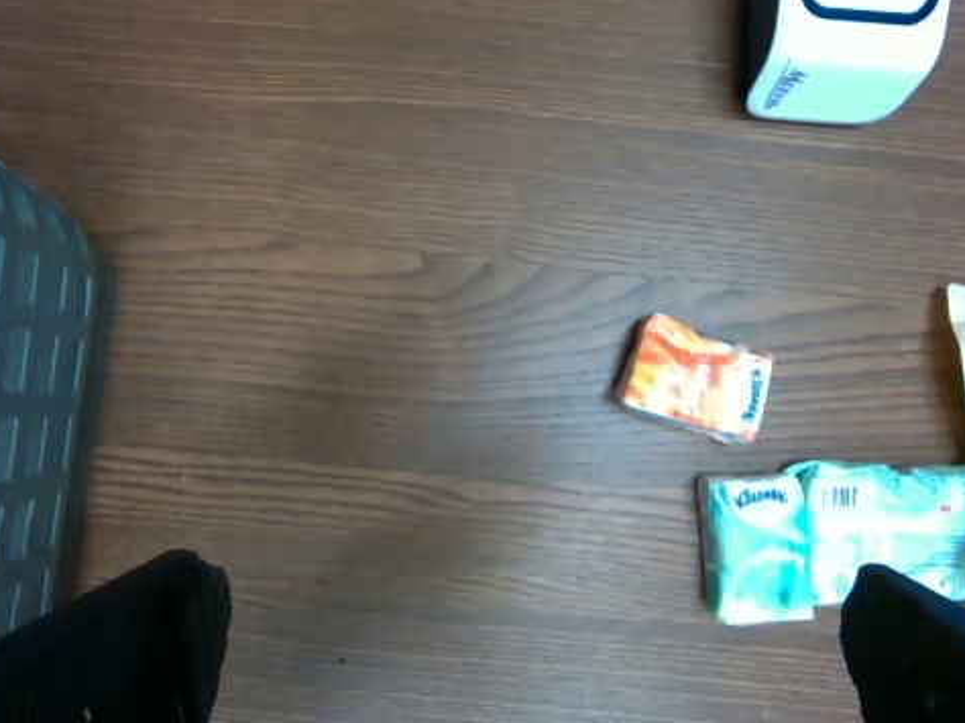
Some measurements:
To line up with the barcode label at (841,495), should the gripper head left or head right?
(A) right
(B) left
(A) right
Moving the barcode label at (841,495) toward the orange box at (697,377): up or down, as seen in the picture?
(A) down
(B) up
(B) up
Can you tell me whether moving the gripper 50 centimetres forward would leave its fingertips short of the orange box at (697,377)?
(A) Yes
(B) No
(B) No
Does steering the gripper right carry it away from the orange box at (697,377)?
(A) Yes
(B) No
(B) No
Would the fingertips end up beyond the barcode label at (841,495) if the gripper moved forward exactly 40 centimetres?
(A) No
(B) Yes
(B) Yes
